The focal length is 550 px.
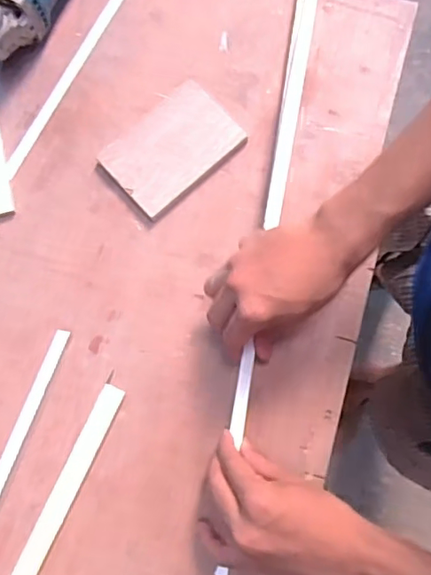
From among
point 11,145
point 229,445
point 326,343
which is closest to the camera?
point 229,445

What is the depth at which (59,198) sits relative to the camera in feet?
1.838

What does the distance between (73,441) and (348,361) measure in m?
0.262

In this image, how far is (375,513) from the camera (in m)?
1.308

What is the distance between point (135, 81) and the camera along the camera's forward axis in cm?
57.5

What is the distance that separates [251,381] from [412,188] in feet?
0.721

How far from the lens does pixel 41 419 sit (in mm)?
522

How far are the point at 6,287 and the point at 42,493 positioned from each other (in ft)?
0.634

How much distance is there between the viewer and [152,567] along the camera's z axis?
1.622 feet

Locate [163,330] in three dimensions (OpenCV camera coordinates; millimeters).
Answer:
(-49, 39, 530)

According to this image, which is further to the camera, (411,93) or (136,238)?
(411,93)

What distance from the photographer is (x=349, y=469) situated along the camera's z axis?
4.358ft

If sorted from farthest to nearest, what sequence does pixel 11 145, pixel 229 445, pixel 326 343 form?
1. pixel 11 145
2. pixel 326 343
3. pixel 229 445

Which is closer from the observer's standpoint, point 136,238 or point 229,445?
point 229,445

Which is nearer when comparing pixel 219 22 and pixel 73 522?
pixel 73 522

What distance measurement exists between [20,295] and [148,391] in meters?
0.156

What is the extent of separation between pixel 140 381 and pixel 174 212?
0.164m

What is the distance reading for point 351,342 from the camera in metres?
0.523

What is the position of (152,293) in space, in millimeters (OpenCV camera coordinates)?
(-60, 4, 534)

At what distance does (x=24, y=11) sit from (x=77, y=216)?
0.210m

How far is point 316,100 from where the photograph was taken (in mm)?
558

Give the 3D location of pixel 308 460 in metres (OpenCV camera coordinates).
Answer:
(0.082, 0.151, 0.499)

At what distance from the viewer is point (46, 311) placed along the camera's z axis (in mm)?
535
